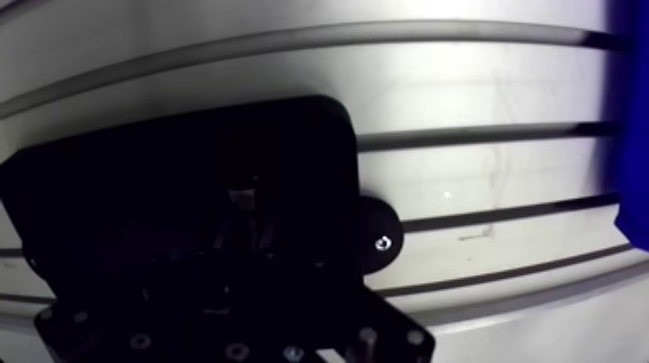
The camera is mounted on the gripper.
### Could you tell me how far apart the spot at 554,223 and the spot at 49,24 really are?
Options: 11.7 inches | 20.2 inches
11.7 inches

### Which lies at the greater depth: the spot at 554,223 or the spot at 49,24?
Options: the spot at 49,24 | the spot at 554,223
the spot at 554,223

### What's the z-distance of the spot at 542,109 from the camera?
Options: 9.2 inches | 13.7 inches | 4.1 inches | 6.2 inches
6.2 inches

